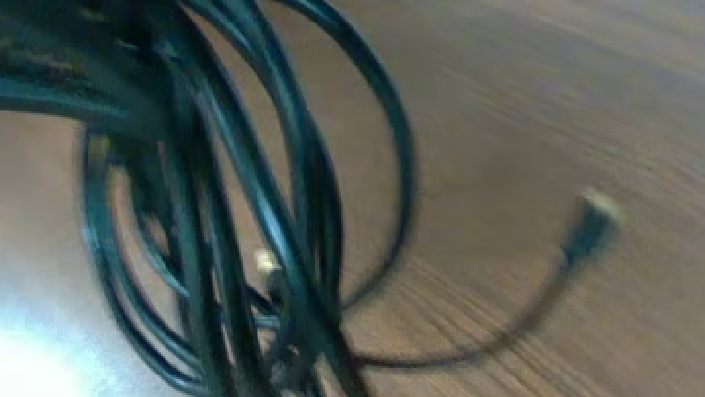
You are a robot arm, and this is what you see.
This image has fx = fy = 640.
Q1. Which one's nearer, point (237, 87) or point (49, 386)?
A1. Point (49, 386).

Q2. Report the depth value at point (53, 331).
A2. Roughly 48 centimeters.

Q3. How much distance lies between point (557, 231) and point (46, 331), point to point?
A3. Roughly 39 centimeters.

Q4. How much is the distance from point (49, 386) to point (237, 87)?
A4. Roughly 31 centimeters.

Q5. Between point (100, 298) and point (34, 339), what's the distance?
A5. Roughly 6 centimeters.

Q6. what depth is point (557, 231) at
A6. Roughly 43 centimeters.

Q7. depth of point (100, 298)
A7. Roughly 49 centimeters.

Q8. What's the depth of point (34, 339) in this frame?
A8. Roughly 48 centimeters.

